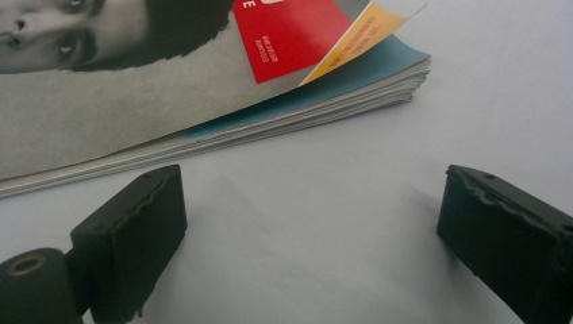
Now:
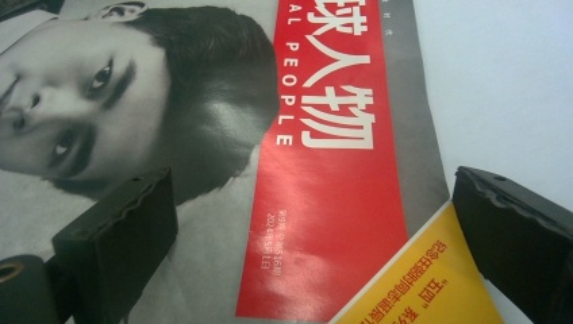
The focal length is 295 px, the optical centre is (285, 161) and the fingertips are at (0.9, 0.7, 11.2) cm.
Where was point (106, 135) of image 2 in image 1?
[15, 62]
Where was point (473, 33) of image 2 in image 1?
out of view
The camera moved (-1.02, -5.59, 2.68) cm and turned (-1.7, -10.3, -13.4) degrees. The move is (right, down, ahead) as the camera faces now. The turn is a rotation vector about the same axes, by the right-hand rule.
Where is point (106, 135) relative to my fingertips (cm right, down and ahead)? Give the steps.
Same point in image 1: (15, 62)
Lens distortion: small
Without the rotation = (15, 62) rotated by (1.7, 10.3, 13.4) degrees = (123, 17)
Disparity in y = 17 − 135 = -118 px
Pixels from centre = 17 − 161 = -144 px
Depth = (focal length × move down − pixels from centre × move ahead) ÷ disparity = (295 × (-5.59) − (-144) × 2.68) ÷ (-118) = (-1649.05 − (-385.92)) ÷ (-118) = -1263.13 ÷ (-118) = 10.7 cm
Right of the camera = (x − centre x) × depth ÷ focal length = (106 − 285) × 10.7 ÷ 295 = -6.5 cm
Down from the camera = (y − centre y) × depth ÷ focal length = (135 − 161) × 10.7 ÷ 295 = -0.9 cm
From the fingertips = (right, down, depth) − fingertips = (-6.5, -0.9, 10.7) − (0.9, 0.7, 11.2) = (-7.4, -1.6, -0.5) cm
Would the fingertips close on that exact spot? no
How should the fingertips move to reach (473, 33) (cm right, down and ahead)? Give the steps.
Same point in image 1: out of view, so can't triangulate
Depth by eye ≈ 13.7 cm
Right of the camera ≈ 8.8 cm
Down from the camera ≈ -6.1 cm
From the fingertips = (right, down, depth) − fingertips = (8.8, -6.1, 13.7) − (0.9, 0.7, 11.2) = (7.9, -6.8, 2.5) cm
Would the fingertips close on that exact spot? no
